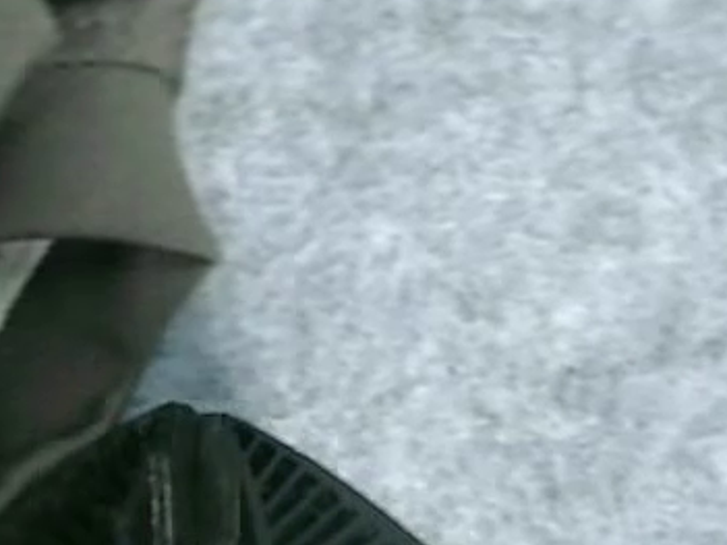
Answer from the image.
Is the point at (562, 210) more than 0.06 m from where the picture was taken? -> Yes
From the point at (628, 71), how far is the point at (562, 210), in metres? Number only. -> 0.018
Estimate depth: the point at (282, 175). (Unit: metres) Number only. -> 0.113
How far apart are the point at (100, 479) and the point at (392, 253) in real space, point to point, in metres? Number only. -> 0.044
